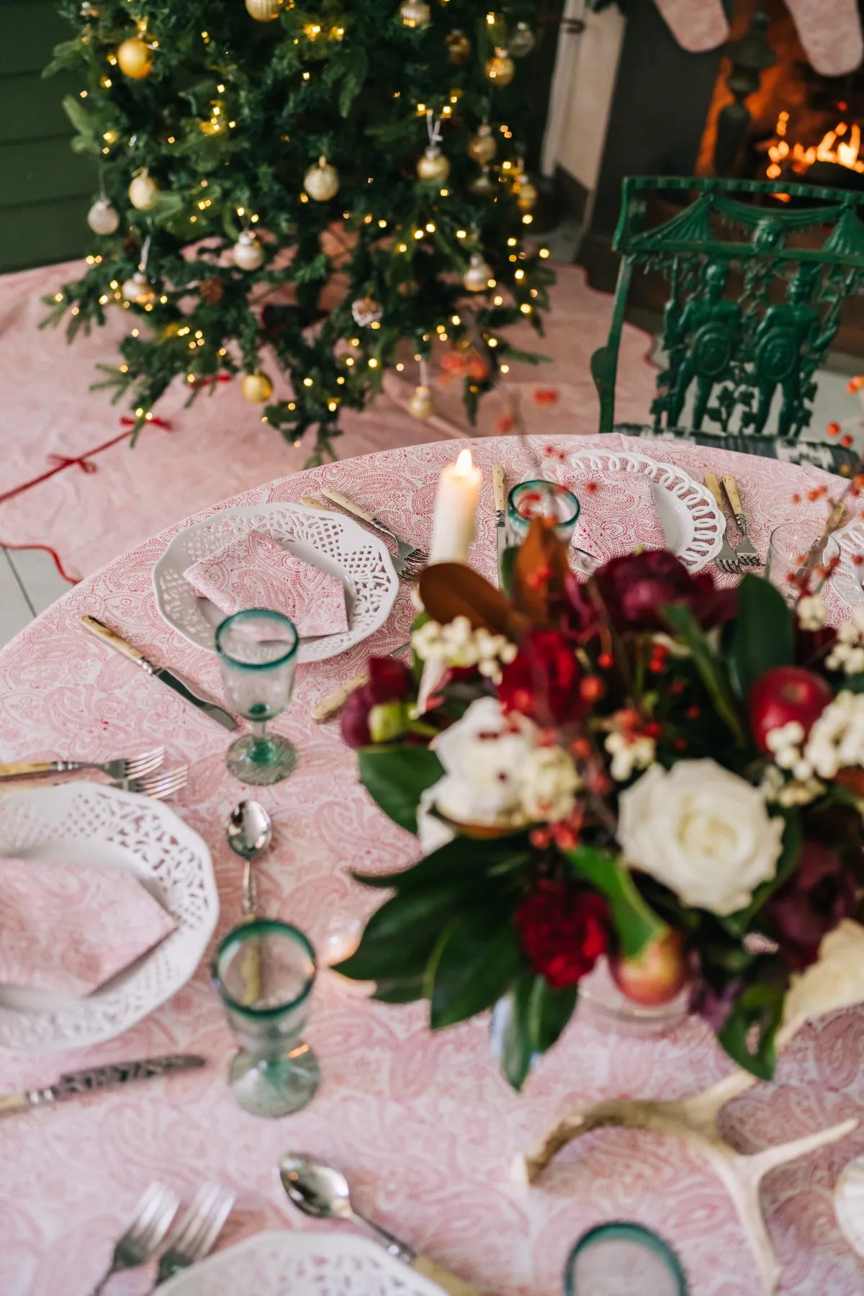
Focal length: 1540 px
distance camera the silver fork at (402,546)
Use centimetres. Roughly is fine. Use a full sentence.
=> From where the picture was taken, the silver fork at (402,546) is about 167cm away.
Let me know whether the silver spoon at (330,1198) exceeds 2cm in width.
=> Yes.
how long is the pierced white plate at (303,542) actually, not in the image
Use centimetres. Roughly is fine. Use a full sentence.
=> The span of the pierced white plate at (303,542) along its longest direction is 26cm.
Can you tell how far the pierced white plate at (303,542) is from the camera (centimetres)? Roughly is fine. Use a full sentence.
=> The pierced white plate at (303,542) has a depth from the camera of 166cm.
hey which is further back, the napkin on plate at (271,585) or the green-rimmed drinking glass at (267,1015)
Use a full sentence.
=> Comparing the green-rimmed drinking glass at (267,1015) and the napkin on plate at (271,585), the more distant object is the napkin on plate.
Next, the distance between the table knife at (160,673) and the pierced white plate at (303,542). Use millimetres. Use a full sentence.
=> The real-world distance between the table knife at (160,673) and the pierced white plate at (303,542) is approximately 238mm.
